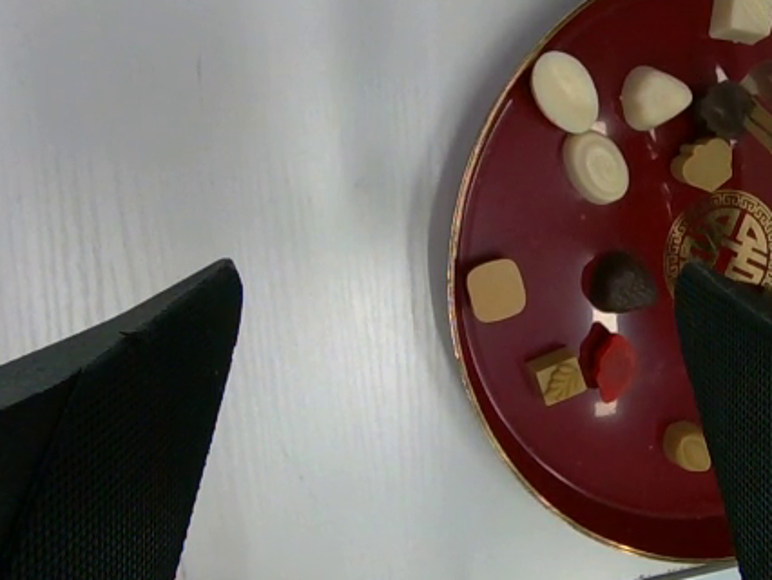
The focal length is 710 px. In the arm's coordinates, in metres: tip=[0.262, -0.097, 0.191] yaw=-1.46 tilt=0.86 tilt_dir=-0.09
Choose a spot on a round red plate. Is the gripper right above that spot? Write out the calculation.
Round red plate: pixel (517, 211)
Where the gripper would land: (367, 220)
Error right in the picture: about 0.070 m
Error up in the picture: about 0.003 m
Picture right, in the arm's axes = (cos(yaw), sin(yaw)) = (cos(-1.46), sin(-1.46)) = (0.111, -0.994)
Picture up, in the arm's axes = (-sin(yaw), cos(yaw)) = (0.994, 0.111)
Move = error right * picture right + error up * picture up = 0.070 * (0.111, -0.994) + 0.003 * (0.994, 0.111) = (0.011, -0.069) m
Goal = tip + move = (0.262, -0.097) + (0.011, -0.069) = (0.273, -0.166) m
Distance to move = sqrt(0.011^2 + (-0.069)^2) = 0.070 m
Lined up (within 0.02 m)? 0.070 >= 0.02, so no
